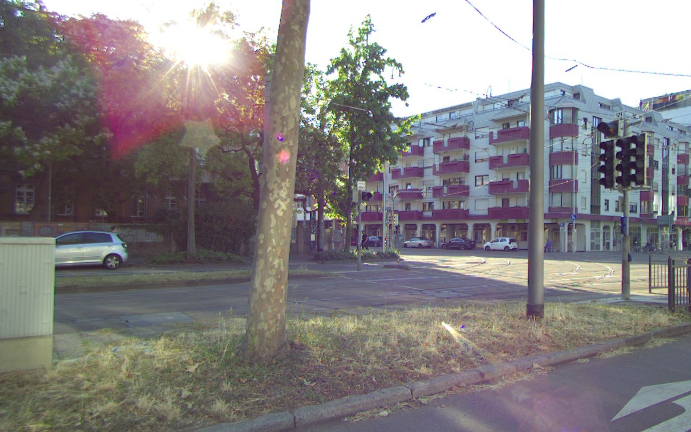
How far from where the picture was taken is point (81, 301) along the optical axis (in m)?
10.2

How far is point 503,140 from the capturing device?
53436 mm

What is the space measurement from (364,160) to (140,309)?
1863cm

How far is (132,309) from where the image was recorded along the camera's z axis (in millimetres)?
9324

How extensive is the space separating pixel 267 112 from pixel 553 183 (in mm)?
48857

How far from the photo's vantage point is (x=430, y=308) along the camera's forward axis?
8.00 metres

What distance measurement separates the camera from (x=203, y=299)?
10.5 metres

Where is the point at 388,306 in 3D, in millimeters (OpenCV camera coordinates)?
(793, 1610, 8664)

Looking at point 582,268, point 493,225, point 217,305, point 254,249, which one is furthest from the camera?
point 493,225

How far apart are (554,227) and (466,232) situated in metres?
10.1

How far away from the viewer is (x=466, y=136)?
57111 millimetres

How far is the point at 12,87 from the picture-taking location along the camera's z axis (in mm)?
19921

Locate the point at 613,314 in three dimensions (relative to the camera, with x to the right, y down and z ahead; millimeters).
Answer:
(4237, 1485, 7213)

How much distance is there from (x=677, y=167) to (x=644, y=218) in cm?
1136

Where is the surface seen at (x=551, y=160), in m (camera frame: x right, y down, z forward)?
(21.48, -5.61, 48.29)

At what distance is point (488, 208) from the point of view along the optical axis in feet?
174

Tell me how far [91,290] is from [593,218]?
52.2 meters

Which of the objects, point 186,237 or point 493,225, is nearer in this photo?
point 186,237

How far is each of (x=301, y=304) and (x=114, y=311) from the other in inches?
138

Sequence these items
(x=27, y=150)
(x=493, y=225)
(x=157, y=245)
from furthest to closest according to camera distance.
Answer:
(x=493, y=225) > (x=157, y=245) > (x=27, y=150)

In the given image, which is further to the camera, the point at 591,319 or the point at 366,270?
the point at 366,270

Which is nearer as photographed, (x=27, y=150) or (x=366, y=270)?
(x=366, y=270)

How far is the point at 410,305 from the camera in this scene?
28.6ft
